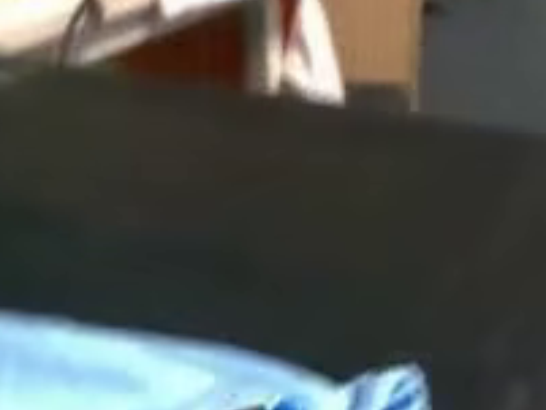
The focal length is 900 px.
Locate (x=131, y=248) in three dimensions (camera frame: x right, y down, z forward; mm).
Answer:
(-65, 21, 439)

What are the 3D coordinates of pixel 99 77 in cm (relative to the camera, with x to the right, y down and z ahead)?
(-12.3, -9.2, 67.3)

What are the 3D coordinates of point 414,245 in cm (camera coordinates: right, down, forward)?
(6.8, 1.9, 42.0)

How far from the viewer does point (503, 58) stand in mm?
3334

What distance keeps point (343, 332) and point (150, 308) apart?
8.5cm

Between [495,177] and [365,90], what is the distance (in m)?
2.382

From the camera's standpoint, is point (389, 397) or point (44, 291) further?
point (44, 291)

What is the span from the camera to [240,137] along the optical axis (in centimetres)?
55.2

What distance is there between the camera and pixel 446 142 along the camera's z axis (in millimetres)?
521

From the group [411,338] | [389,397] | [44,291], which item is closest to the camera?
[389,397]

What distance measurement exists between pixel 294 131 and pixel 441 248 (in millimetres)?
168

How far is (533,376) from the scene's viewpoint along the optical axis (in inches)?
12.76

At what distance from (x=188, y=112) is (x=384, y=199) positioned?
183mm

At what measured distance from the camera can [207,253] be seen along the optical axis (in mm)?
428

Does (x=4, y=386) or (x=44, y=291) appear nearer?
(x=4, y=386)

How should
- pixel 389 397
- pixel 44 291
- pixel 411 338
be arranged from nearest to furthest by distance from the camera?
pixel 389 397, pixel 411 338, pixel 44 291

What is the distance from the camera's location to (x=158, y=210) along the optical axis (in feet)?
1.552

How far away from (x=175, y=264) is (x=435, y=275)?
12.0 cm

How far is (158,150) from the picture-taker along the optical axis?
1.784 feet

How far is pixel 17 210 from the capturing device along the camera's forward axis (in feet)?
1.594

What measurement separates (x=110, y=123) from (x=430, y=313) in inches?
11.66

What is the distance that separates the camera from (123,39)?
3.216ft
